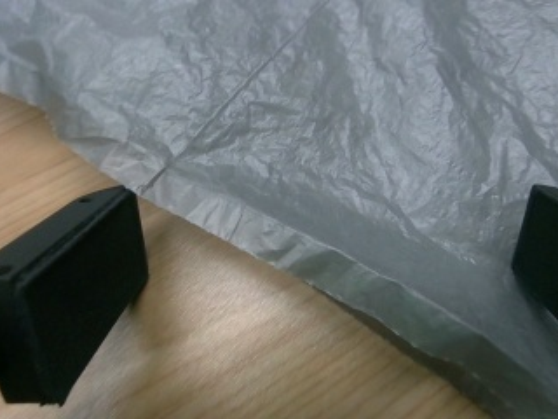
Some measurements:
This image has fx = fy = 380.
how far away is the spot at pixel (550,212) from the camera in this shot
about 2.9 in
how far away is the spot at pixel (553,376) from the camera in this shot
about 2.8 in
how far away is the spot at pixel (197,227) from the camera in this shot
about 3.8 in
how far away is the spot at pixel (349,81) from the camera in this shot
about 3.9 in
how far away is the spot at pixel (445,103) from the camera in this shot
about 3.8 in
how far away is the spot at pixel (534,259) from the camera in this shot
about 3.0 in
